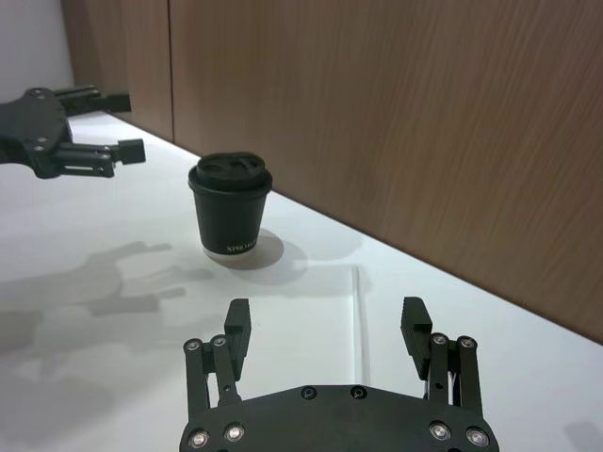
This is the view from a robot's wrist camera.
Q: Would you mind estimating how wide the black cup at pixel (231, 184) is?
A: 7.1 centimeters
